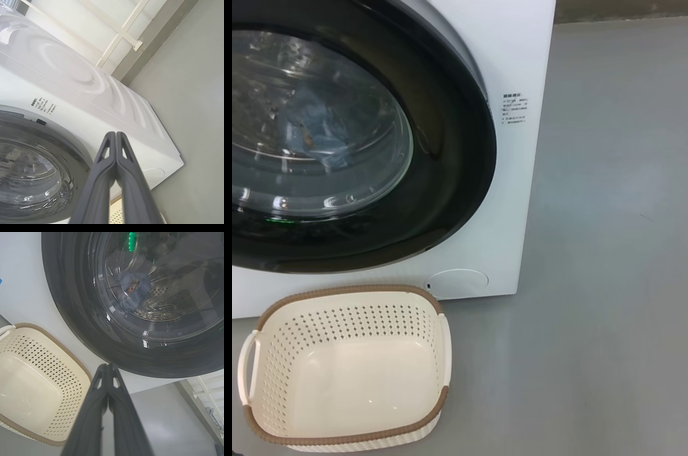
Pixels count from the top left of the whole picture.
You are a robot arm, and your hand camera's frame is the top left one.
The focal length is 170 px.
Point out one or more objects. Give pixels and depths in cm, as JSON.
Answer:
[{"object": "wall", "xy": [97, 27], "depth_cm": 98.4}]

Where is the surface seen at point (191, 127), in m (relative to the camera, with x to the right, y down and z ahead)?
(0.270, 0.053, 0.575)

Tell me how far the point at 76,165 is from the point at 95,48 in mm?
847

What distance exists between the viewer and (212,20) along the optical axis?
0.726m

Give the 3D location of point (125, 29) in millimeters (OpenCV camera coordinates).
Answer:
(82, -484, 975)

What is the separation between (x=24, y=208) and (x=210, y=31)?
97.2cm

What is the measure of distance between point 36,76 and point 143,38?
34.84 inches

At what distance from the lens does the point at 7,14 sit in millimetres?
465

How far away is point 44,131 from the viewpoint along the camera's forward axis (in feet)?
1.097

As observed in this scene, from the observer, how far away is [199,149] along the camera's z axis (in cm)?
51.6

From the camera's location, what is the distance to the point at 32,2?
0.880m

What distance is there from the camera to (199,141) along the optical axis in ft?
1.729

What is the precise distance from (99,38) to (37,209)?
0.921 metres

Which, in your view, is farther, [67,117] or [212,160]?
[212,160]

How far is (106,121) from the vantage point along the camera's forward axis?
38.7 cm

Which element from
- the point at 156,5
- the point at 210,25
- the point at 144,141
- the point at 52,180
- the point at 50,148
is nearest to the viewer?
the point at 50,148

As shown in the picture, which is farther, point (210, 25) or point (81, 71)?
point (210, 25)

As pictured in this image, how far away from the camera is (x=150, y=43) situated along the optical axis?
3.155 ft
